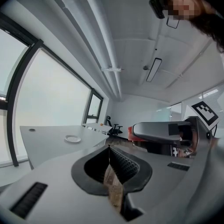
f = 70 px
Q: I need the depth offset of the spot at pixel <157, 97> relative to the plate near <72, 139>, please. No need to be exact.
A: 2.8 metres
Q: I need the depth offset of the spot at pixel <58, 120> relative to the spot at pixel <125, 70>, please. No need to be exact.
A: -1.7 metres
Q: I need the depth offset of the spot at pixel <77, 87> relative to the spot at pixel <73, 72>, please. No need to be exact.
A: 0.3 metres
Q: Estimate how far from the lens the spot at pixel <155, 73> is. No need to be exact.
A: 2.5 metres
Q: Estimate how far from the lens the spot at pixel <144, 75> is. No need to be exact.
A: 2.6 metres
